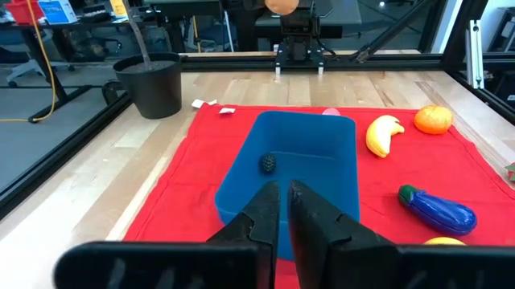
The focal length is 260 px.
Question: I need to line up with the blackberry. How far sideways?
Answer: 0.1 centimeters left.

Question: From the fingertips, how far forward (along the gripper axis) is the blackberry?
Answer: 22.6 centimeters.

